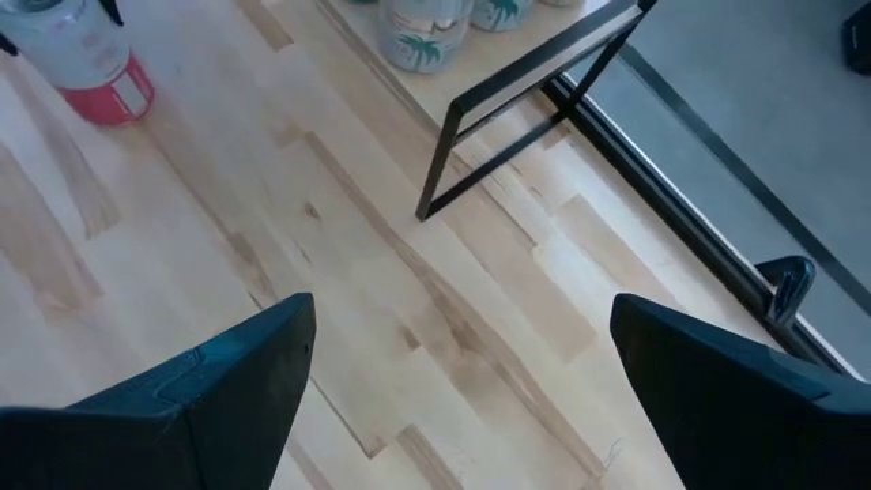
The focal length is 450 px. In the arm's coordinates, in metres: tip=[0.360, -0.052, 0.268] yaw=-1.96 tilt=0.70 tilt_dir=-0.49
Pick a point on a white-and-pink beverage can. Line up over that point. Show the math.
White-and-pink beverage can: pixel (64, 34)
Spot straight below the gripper: (419, 375)
Offset right in the image ≈ -0.260 m
Offset up in the image ≈ 0.224 m
Image right, in the arm's axes = (cos(yaw), sin(yaw)) = (cos(-1.96), sin(-1.96)) = (-0.379, -0.925)
Image up, in the arm's axes = (-sin(yaw), cos(yaw)) = (0.925, -0.379)
Move = offset right × image right + offset up × image up = -0.260 × (-0.379, -0.925) + 0.224 × (0.925, -0.379) = (0.306, 0.156) m
Goal = tip + move = (0.360, -0.052) + (0.306, 0.156) = (0.666, 0.104) m
Distance to move = √(0.306² + 0.156²) = 0.343 m
Already lined up (within 0.02 m)? 0.343 ≥ 0.02, so no
